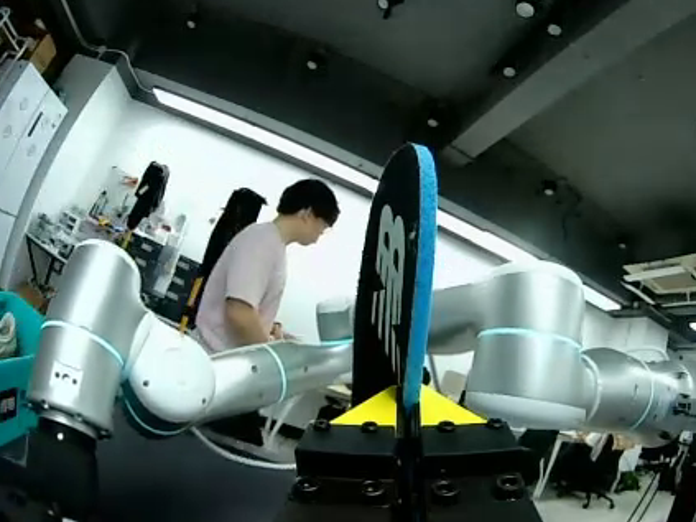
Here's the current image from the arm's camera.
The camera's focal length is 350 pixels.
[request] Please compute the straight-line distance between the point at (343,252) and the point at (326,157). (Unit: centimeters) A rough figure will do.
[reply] 90 cm.
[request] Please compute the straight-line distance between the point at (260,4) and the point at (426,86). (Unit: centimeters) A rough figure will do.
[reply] 168 cm.
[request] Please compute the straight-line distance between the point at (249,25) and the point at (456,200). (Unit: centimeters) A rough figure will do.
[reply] 269 cm.
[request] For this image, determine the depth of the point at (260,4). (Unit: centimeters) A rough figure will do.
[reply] 234 cm.
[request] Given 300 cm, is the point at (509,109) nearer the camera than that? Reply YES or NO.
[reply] YES.
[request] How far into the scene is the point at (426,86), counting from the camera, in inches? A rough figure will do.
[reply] 107 in.
